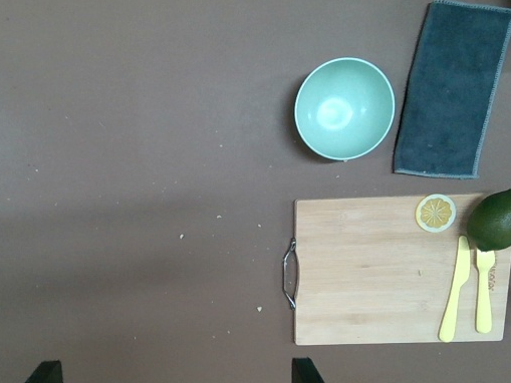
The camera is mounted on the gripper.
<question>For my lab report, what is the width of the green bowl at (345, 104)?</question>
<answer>approximately 132 mm</answer>
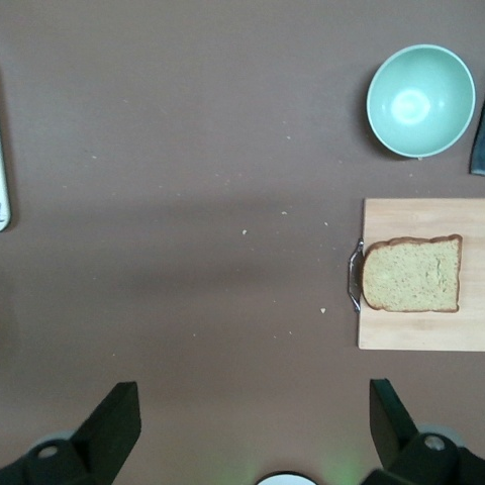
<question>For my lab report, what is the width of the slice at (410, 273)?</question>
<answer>approximately 145 mm</answer>
